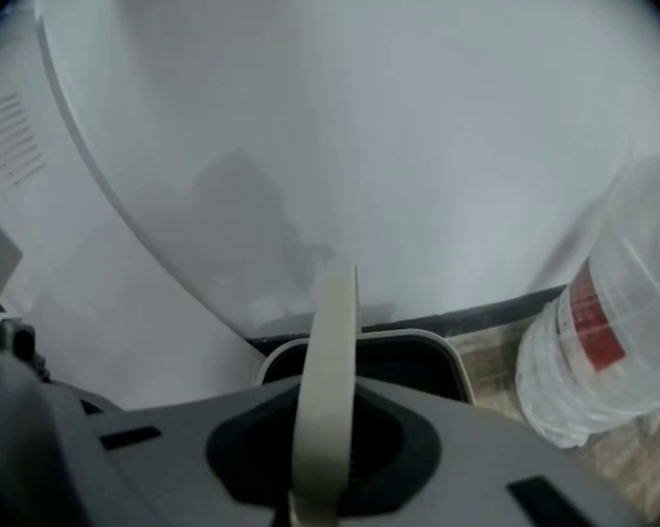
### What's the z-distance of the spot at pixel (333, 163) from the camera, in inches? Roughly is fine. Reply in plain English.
The spot at pixel (333, 163) has a depth from the camera of 6 inches.

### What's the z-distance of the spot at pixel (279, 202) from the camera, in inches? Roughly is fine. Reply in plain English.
The spot at pixel (279, 202) has a depth from the camera of 7 inches.

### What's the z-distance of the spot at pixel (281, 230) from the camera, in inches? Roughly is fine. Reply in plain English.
The spot at pixel (281, 230) has a depth from the camera of 8 inches.

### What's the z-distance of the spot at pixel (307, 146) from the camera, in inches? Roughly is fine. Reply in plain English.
The spot at pixel (307, 146) has a depth from the camera of 6 inches.

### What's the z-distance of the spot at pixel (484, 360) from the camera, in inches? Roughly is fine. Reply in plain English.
The spot at pixel (484, 360) has a depth from the camera of 12 inches.

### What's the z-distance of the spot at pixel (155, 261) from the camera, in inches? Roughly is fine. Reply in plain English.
The spot at pixel (155, 261) has a depth from the camera of 9 inches.

